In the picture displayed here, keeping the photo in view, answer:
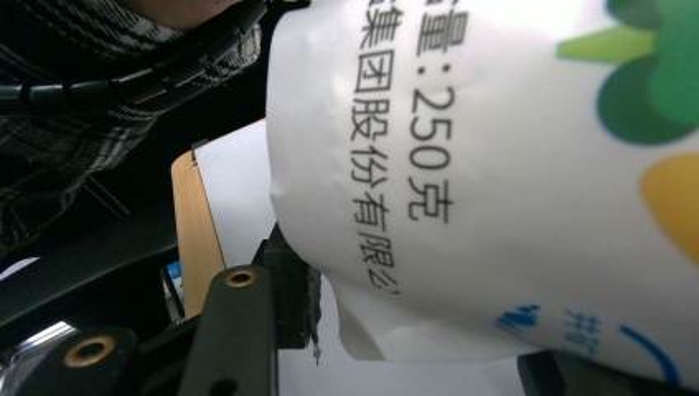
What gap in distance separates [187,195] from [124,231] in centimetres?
8.4

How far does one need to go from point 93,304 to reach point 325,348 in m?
0.29

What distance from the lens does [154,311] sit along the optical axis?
15.38 inches

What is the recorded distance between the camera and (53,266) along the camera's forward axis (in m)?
0.36

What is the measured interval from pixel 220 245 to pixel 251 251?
0.04m

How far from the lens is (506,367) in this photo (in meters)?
0.16

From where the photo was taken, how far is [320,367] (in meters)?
0.17

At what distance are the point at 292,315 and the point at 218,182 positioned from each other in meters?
0.28

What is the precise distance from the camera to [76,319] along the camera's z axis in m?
0.35

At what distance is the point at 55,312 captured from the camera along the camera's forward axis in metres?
0.34

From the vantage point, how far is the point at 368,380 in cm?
16.3

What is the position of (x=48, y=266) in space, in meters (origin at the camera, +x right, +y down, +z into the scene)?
(-0.305, 0.069, 0.361)

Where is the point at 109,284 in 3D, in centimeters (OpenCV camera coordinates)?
(-23.2, 8.3, 34.5)

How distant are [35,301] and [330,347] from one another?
32.3 cm

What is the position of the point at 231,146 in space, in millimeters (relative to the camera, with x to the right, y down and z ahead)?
(-124, -56, 381)

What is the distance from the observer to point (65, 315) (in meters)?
0.34

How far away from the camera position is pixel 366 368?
0.17 m
